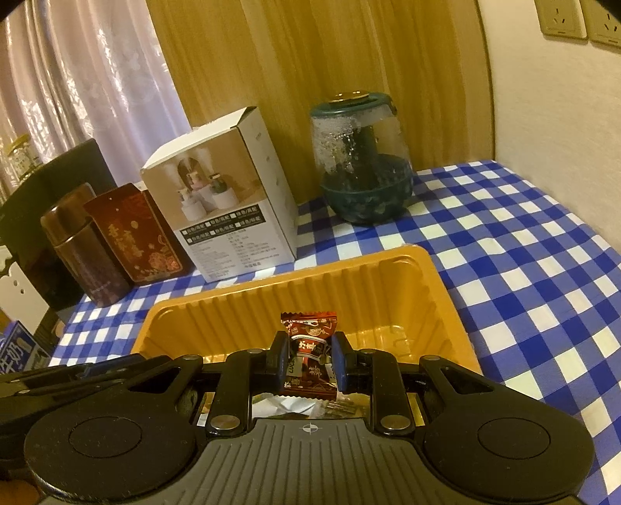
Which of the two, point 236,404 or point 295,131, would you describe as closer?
point 236,404

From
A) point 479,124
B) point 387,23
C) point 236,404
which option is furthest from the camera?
point 479,124

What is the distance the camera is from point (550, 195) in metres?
0.33

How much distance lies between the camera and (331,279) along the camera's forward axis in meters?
0.24

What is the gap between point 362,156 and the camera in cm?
31.7

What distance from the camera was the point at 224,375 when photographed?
76 millimetres

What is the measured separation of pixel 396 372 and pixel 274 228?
279 mm

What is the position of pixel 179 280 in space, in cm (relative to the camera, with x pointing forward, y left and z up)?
(41.6, 20.0, -1.7)

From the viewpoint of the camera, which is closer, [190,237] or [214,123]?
[214,123]

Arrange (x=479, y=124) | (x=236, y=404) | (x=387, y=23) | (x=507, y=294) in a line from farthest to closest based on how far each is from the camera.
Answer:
(x=479, y=124) → (x=387, y=23) → (x=507, y=294) → (x=236, y=404)

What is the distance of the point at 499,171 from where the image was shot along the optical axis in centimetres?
41.1

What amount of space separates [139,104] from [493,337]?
57.32 inches

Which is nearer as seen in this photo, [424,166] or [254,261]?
[254,261]

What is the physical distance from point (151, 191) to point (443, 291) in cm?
32.1

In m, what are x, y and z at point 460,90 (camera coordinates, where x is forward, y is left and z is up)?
(0.373, -0.252, 0.299)

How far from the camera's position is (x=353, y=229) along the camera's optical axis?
0.39 m

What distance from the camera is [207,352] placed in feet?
0.94

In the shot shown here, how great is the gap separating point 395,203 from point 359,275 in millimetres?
167

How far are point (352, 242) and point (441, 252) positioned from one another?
4.42 inches

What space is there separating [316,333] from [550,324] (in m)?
0.23

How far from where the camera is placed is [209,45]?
0.30 m

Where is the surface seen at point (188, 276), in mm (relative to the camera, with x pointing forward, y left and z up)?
(417, 185, -11)

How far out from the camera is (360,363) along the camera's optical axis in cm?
9.4
